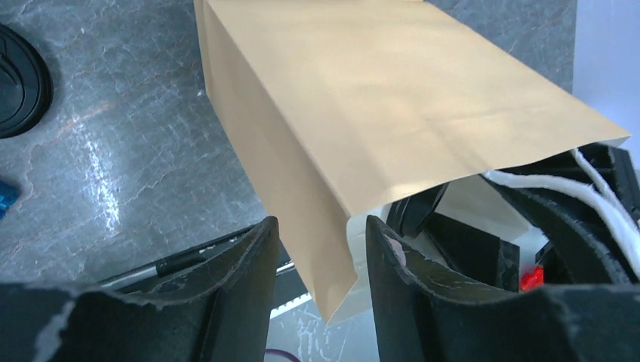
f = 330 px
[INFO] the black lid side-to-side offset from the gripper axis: Left by 23.0 cm
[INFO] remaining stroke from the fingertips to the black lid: 14.4 cm
